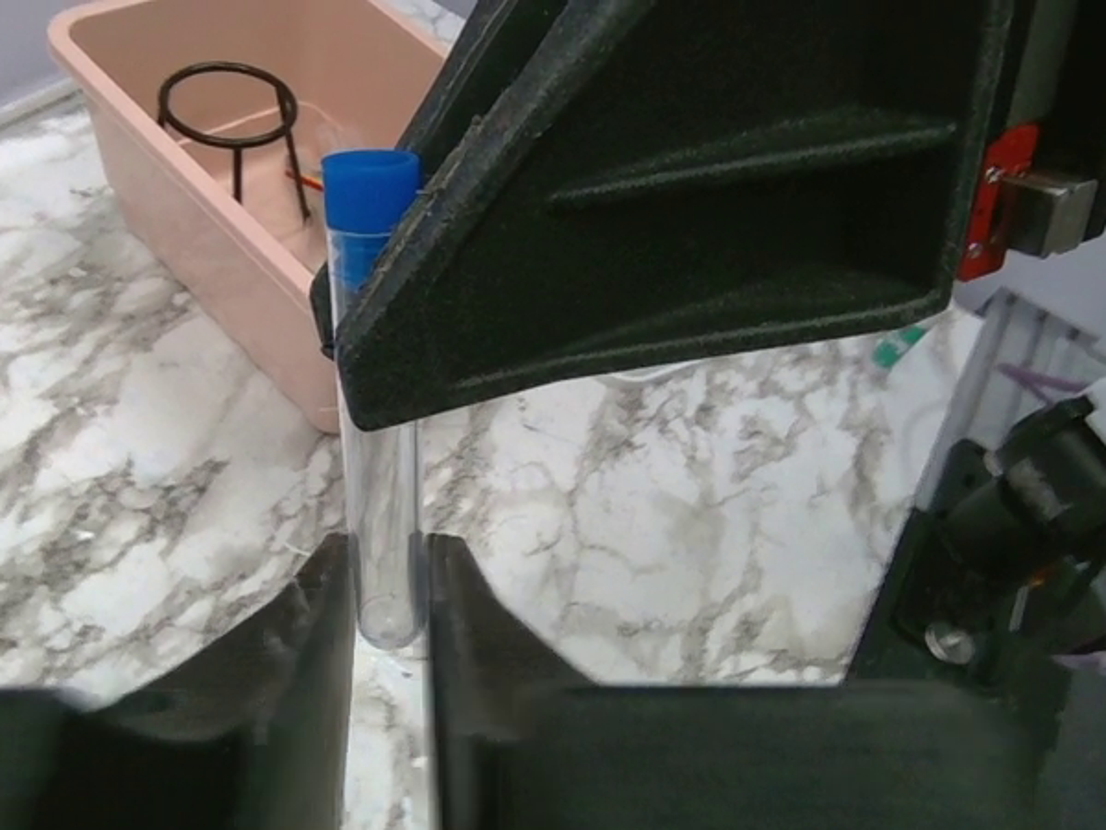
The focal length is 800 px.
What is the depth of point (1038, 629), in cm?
52.3
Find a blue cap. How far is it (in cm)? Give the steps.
Position in the image: (371, 176)
Opposite edges: (323, 191), (415, 191)
Size in pixels = 415 - 323 = 92 px
True size ≈ 1.2 cm
Depth = focal length * true size / size in pixels = 800 * 1.2 / 92 = 10.4 cm
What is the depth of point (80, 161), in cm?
60.7
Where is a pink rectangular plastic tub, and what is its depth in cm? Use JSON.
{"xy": [354, 59], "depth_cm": 57.2}
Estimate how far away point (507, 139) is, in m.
0.093
